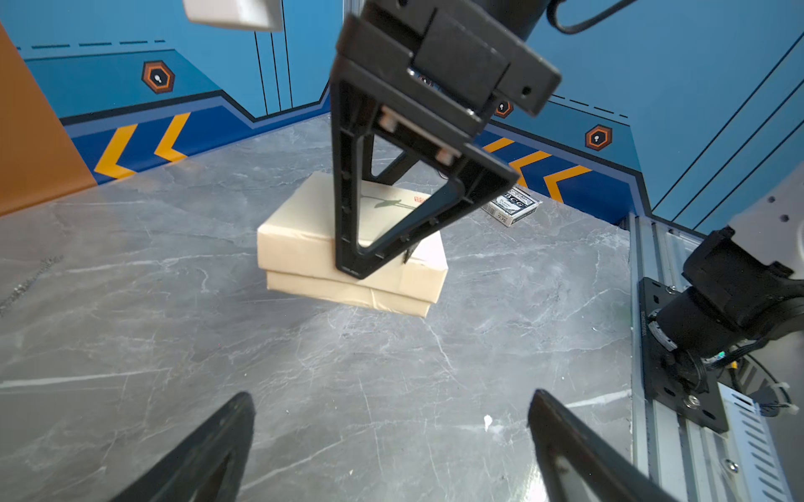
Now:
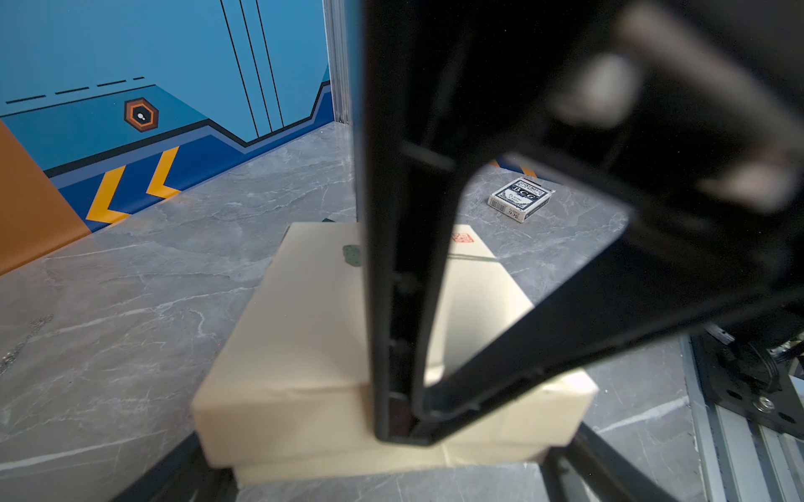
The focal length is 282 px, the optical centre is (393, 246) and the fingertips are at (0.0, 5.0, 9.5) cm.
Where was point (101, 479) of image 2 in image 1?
[110, 403]
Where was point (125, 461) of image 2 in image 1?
[132, 390]
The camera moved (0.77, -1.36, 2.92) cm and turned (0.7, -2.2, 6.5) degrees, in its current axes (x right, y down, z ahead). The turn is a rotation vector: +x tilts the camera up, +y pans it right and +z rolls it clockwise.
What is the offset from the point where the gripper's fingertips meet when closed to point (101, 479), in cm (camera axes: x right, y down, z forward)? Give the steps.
Match in image 1: (110, 403)
Lens distortion: small
Corrected for the turn = (110, 403) rotated by (-0.7, 2.2, -6.5) degrees = (148, 432)
Parallax in x = 148 − 101 = 47 px
Pixels from centre = 148 − 393 = -245 px
Depth = (focal length × move right − pixels from centre × move ahead) / parallax = (282 × 0.77 − (-245) × 2.92) / 47 = (217.14 − (-715.4)) / 47 = 932.54 / 47 = 19.8 cm
Right of the camera ≈ -20.5 cm
Down from the camera ≈ 15.4 cm
From the fingertips = (right, down, depth) − fingertips = (-20.5, 15.4, 19.8) − (0.0, 5.0, 9.5) = (-20.5, 10.4, 10.3) cm
Between the fingers? no
